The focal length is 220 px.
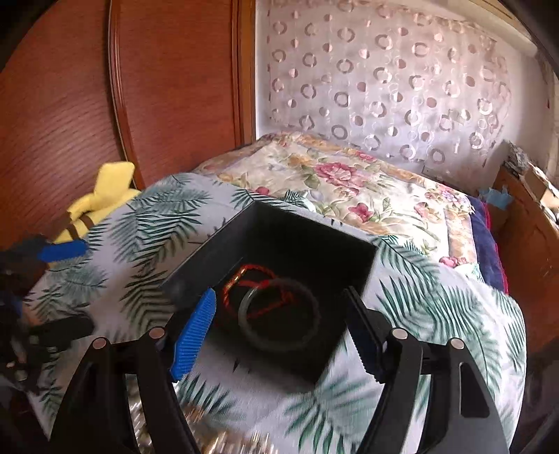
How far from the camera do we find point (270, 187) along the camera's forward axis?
85.5 cm

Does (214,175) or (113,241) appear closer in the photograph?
(113,241)

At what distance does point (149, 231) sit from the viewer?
26.4 centimetres

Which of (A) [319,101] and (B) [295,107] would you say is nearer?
(A) [319,101]

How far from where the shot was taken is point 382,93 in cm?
133.9

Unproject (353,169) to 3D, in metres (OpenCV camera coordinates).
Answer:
(0.392, -0.349, 1.045)

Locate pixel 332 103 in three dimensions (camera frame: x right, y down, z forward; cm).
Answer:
(48.3, -118.2, 162.1)

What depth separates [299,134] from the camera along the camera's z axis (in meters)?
1.253

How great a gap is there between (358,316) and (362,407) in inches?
4.19

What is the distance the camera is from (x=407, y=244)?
593mm

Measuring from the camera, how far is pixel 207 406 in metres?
0.120

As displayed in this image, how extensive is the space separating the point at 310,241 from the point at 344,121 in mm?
1891

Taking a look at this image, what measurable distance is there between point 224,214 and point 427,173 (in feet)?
6.425

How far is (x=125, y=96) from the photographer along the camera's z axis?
0.520m

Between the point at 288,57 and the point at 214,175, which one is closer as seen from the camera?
the point at 214,175

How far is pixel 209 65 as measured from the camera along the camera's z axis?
2.567 feet

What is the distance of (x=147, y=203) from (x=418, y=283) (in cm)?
41.4

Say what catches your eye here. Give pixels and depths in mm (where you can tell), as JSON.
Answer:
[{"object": "black box", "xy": [280, 244], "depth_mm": 216}, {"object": "smooth green bangle", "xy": [280, 314]}, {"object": "thin red cord", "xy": [244, 279]}]
